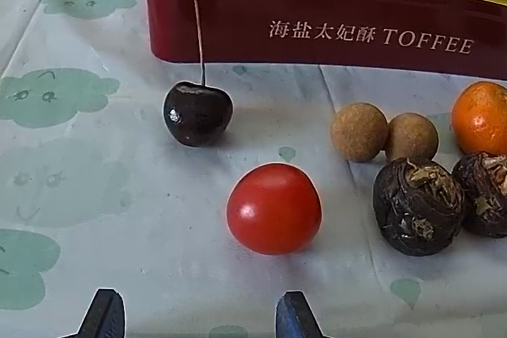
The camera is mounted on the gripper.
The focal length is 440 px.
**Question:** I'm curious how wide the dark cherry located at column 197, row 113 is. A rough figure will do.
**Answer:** 1 inch

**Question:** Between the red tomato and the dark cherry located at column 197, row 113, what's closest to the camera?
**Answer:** The red tomato

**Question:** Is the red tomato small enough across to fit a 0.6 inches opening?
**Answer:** No

